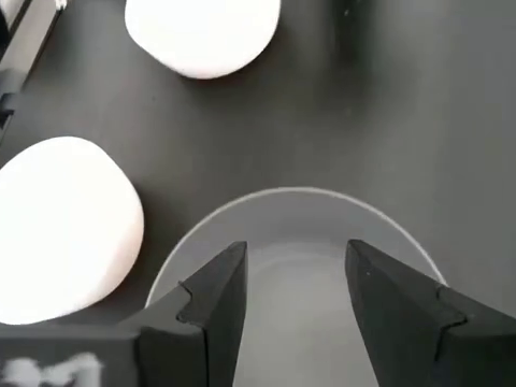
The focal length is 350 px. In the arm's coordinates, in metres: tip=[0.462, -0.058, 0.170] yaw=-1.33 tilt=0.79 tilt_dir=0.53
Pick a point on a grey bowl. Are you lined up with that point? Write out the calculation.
Grey bowl: at (302, 349)
Going straight down, the gripper lands at: (336, 297)
Offset right in the image ≈ -0.026 m
Offset up in the image ≈ -0.033 m
Image right, in the arm's axes = (cos(yaw), sin(yaw)) = (cos(-1.33), sin(-1.33)) = (0.238, -0.971)
Image up, in the arm's axes = (-sin(yaw), cos(yaw)) = (0.971, 0.238)
Move = offset right · image right + offset up · image up = -0.026 · (0.238, -0.971) + (-0.033) · (0.971, 0.238) = (-0.038, 0.017) m
Target = tip + move = (0.462, -0.058) + (-0.038, 0.017) = (0.424, -0.041) m
Length of the move = √((-0.038)² + 0.017²) = 0.042 m
Lined up (within 0.02 m)? 0.042 ≥ 0.02, so no
